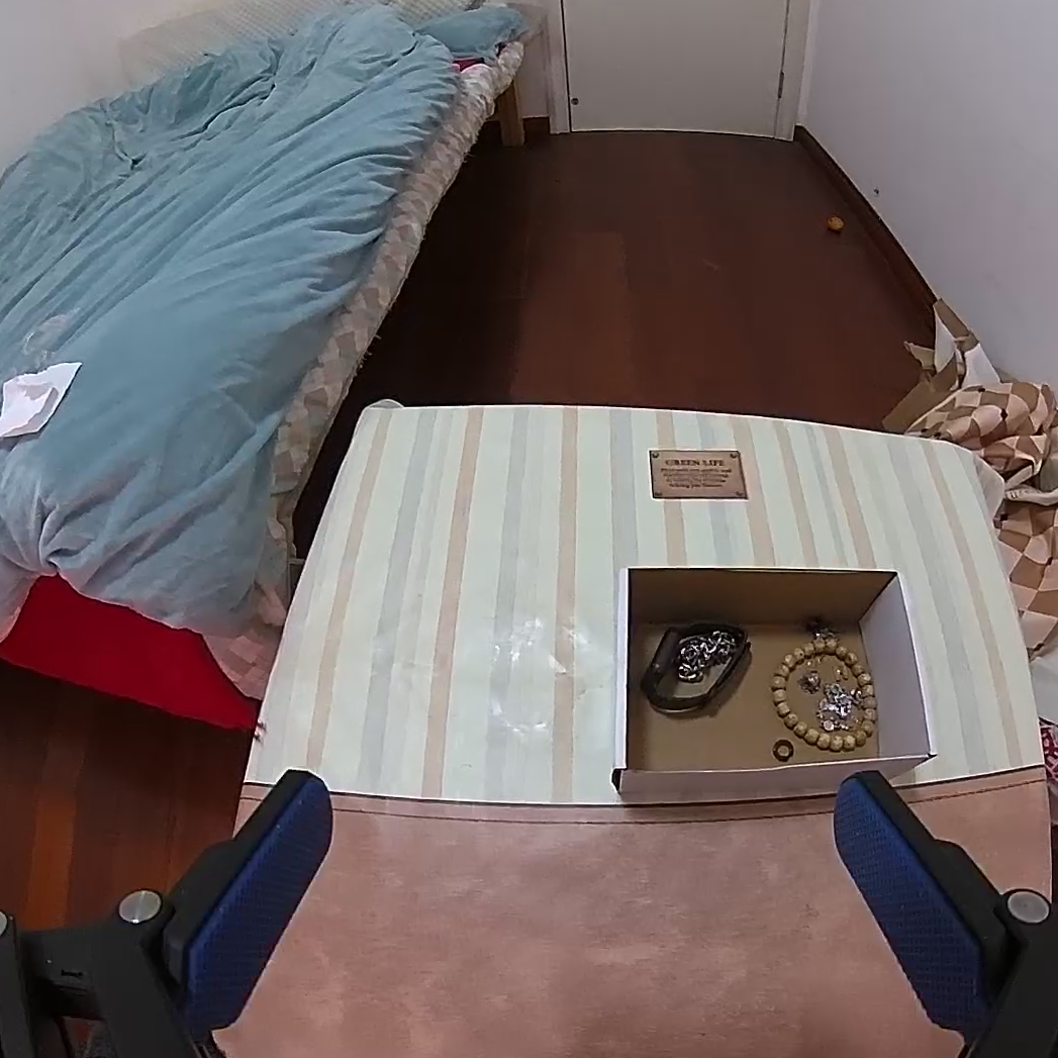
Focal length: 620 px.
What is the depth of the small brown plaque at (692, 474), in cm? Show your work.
Real span ≈ 7.5 cm
Endpoints: (651, 474), (743, 474)
Apparent span = 743 - 651 = 92 px
Depth = focal length * real span / apparent span = 620 * 7.5 / 92 = 50.5 cm
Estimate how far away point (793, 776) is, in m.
0.32
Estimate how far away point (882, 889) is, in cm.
8.7
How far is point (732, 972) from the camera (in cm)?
31.0
